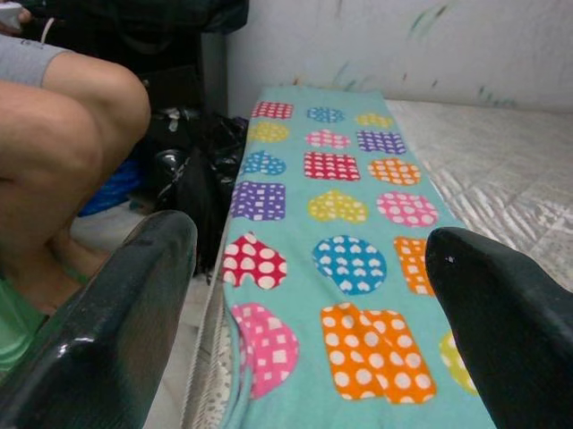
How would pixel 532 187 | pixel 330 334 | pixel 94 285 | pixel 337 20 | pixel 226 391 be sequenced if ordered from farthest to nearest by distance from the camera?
pixel 337 20, pixel 532 187, pixel 330 334, pixel 226 391, pixel 94 285

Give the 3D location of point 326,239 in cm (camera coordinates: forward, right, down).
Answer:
(62.6, 6.0, 4.4)

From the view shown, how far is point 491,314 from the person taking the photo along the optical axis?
0.239ft

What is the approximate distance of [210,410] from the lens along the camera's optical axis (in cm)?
38.4

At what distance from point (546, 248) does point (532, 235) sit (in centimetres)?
3.6

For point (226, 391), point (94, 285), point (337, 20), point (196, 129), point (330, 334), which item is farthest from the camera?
point (337, 20)

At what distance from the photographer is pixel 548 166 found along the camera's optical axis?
3.114 ft

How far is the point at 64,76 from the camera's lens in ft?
1.991

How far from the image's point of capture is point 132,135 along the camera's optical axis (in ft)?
2.185

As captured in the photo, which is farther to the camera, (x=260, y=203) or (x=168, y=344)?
(x=260, y=203)

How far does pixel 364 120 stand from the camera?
1092 millimetres

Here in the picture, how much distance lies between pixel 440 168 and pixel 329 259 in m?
0.462

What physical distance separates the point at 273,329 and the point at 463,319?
0.406 m

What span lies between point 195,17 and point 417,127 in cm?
68.4

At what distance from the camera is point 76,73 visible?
61.0 centimetres

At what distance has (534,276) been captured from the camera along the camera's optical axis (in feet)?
0.221

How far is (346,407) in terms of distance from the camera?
39.2 centimetres

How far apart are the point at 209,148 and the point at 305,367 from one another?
2.175 ft

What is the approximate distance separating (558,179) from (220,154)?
83.4 cm

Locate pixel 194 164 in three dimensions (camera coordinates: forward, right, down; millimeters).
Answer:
(895, -234, -117)

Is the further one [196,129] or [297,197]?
[196,129]

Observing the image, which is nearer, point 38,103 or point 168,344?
point 168,344

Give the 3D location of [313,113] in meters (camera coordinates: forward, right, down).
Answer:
(1.100, 0.069, -0.300)
